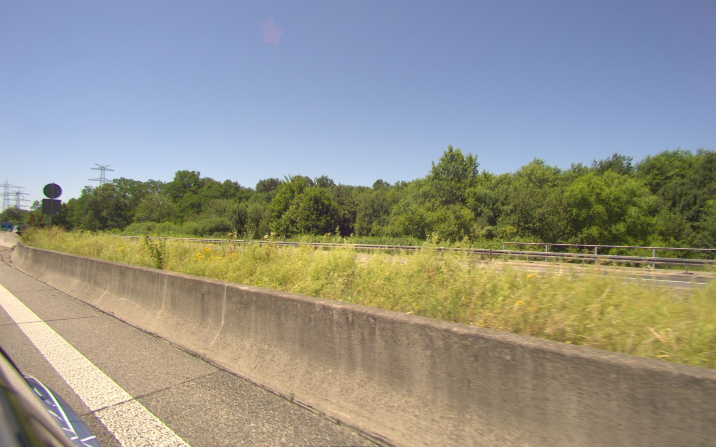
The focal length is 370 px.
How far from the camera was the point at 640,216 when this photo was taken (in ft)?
111

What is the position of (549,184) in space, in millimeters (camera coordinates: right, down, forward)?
(21154, -3913, 39858)

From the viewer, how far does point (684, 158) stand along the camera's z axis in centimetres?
5183

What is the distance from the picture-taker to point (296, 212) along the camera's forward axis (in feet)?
186

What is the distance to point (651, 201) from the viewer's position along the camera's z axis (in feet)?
110

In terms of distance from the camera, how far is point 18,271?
12.1m

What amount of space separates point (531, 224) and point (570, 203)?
4.09m

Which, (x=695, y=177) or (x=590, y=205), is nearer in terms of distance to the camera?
(x=590, y=205)

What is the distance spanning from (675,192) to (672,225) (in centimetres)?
651

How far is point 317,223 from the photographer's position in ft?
188

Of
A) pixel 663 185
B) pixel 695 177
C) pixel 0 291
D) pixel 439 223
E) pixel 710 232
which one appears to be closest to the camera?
pixel 0 291

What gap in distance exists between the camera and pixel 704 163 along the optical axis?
4725 cm

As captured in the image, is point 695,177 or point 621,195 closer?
point 621,195

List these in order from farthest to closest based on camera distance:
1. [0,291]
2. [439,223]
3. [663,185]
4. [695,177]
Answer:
[663,185] → [695,177] → [439,223] → [0,291]

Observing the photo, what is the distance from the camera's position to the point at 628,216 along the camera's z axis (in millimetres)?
34100

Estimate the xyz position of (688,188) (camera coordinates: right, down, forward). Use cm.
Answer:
(4074, -398, 4508)

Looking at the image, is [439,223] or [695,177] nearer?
[439,223]

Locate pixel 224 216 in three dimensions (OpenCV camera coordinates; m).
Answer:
(-26.21, -1.18, 76.35)

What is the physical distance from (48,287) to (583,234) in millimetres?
39094

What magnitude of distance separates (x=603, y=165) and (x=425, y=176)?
31.4 metres

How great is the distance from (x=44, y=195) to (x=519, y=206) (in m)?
38.2

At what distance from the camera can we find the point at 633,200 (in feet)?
113

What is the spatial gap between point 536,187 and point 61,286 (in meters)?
43.0
